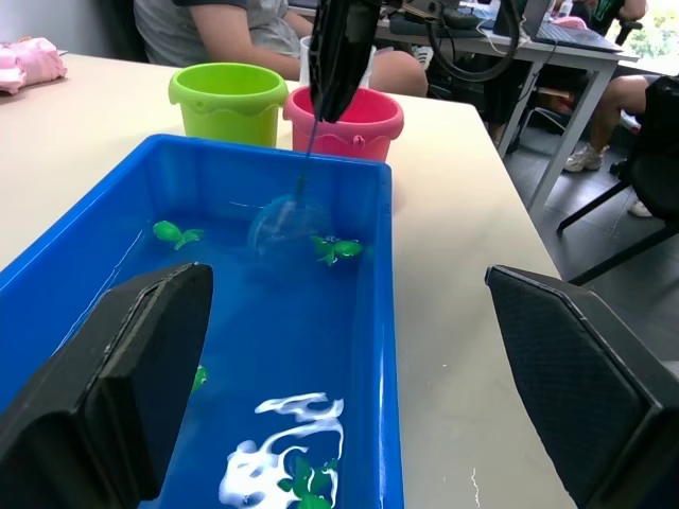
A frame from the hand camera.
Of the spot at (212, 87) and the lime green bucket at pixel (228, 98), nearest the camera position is the lime green bucket at pixel (228, 98).
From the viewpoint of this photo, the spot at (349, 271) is 12.8 inches away.
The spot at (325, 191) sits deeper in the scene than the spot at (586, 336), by 10.8 inches.
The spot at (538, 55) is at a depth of 40.3 inches.
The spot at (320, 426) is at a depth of 8.7 inches.
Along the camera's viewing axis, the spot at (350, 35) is 9.9 inches out.
